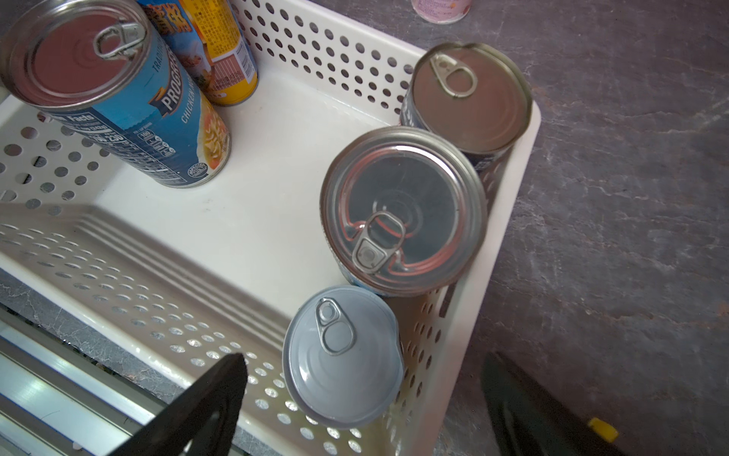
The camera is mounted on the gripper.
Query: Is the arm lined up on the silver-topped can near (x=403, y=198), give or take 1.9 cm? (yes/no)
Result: no
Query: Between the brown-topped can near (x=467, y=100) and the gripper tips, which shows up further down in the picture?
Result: the gripper tips
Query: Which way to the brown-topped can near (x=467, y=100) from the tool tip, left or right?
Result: right
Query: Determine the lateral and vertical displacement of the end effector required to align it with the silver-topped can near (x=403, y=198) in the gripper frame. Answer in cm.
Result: right by 2.2 cm, up by 3.8 cm
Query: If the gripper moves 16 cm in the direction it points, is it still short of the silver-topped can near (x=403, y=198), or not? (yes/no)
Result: no
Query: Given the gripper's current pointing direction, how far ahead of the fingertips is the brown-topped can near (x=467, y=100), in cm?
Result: roughly 10.7 cm
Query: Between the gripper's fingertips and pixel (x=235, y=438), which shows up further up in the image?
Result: the gripper's fingertips
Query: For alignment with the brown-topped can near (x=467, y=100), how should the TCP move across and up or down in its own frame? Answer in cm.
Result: right by 6.3 cm, up by 8.1 cm
